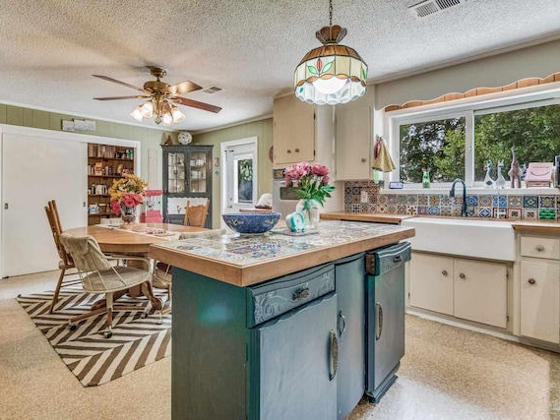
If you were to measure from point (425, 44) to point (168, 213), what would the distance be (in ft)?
14.8

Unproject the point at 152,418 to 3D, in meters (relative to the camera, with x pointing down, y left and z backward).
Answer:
(1.05, 0.64, -1.60)

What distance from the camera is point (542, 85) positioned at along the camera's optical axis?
8.70 ft

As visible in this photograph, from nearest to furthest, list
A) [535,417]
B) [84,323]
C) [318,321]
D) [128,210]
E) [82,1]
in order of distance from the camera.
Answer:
[318,321] → [535,417] → [82,1] → [84,323] → [128,210]

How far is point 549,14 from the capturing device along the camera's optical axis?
2.14 m

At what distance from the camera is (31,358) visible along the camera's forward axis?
217cm

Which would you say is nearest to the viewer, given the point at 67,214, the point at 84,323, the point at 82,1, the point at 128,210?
the point at 82,1

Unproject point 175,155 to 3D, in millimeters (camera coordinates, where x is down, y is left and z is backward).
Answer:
(-946, 1821, -5557)

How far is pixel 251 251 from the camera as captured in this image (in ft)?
3.84

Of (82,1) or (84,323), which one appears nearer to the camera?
(82,1)

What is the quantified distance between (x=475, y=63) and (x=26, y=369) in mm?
4167

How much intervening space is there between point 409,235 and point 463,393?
36.4 inches

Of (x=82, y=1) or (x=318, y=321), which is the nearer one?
(x=318, y=321)

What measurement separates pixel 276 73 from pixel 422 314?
269 centimetres

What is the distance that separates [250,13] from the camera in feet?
7.01

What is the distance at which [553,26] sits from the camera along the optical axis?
229cm

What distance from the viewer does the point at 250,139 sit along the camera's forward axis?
16.7ft

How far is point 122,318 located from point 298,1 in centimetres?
290

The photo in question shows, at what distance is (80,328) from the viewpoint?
8.82 feet

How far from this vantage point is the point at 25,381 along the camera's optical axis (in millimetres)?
1913

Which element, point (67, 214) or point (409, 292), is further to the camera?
point (67, 214)

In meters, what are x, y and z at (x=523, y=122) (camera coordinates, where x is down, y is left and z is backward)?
(-0.80, -2.21, -2.89)

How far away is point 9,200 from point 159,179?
2121 mm
